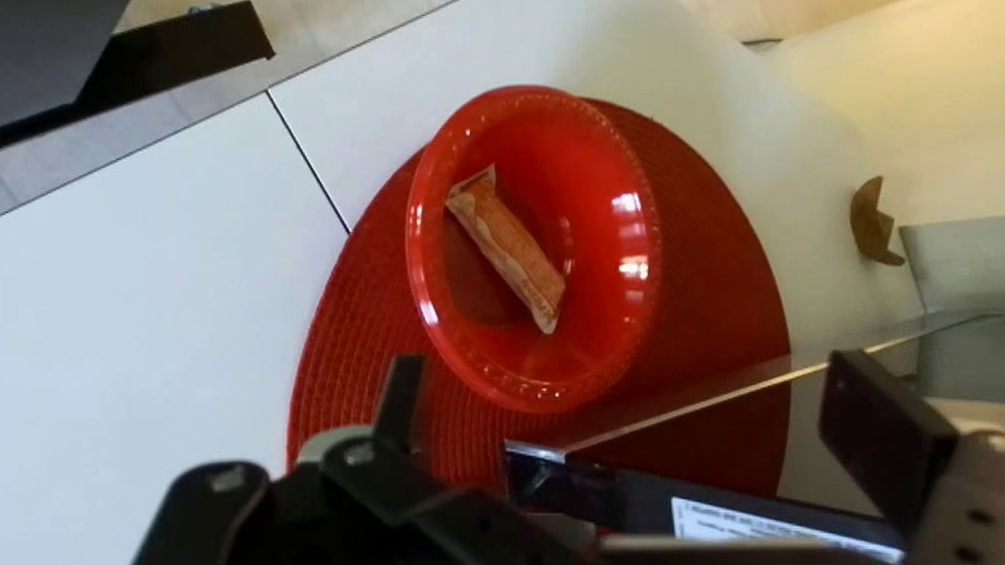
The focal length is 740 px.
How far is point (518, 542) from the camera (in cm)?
8.8
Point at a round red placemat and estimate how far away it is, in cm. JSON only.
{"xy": [715, 331], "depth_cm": 47.2}
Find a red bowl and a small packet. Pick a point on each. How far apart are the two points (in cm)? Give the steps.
Red bowl: pixel (528, 130), depth ≈ 34.2 cm
Small packet: pixel (497, 230), depth ≈ 35.3 cm
Offset in the image plane ≈ 4.8 cm
Depth offset = 35.3 - 34.2 = 1.1 cm
Straight-line distance = √(offset in the image plane² + depth offset²) = √(4.8² + 1.1²) = 4.9 cm
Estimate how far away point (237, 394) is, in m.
0.295
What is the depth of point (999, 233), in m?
0.578
